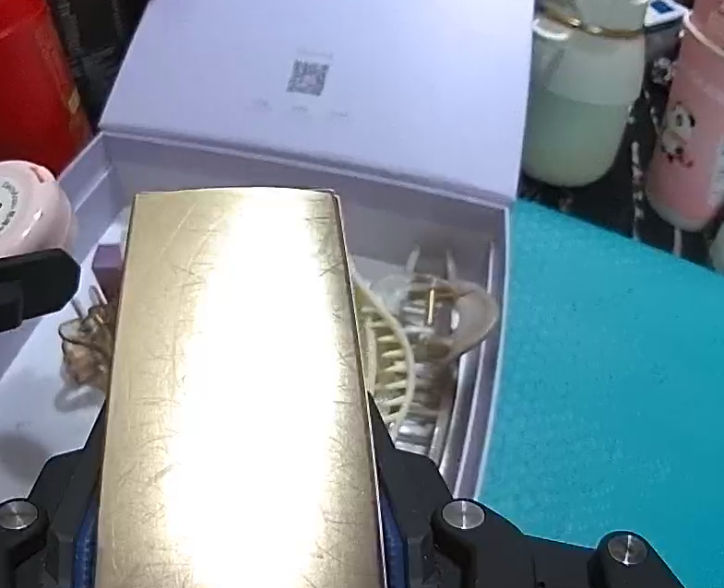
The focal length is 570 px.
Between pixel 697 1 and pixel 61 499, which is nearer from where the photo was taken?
pixel 61 499

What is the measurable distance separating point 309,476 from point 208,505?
16 mm

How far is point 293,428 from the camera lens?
0.09 metres

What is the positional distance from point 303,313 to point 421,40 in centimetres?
22.1

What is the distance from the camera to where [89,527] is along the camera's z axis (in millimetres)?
75

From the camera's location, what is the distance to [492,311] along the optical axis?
21.4 cm

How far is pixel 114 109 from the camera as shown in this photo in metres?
0.28

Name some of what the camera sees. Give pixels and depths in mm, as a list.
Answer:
- scratched gold box [243, 447]: 87 mm
- teal table [668, 410]: 258 mm

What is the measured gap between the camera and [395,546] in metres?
0.08

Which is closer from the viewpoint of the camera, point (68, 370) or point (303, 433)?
point (303, 433)

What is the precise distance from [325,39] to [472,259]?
0.14 meters

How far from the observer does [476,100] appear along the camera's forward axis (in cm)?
26.6

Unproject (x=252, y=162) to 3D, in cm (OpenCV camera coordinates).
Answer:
(-5.4, -6.6, 27.4)

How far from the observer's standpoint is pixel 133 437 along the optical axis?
85 millimetres

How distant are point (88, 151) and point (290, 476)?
0.25 m

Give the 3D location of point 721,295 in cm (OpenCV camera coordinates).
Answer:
(22.7, 0.5, 30.4)

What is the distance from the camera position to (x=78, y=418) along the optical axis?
23.2 cm

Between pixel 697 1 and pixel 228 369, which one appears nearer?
pixel 228 369
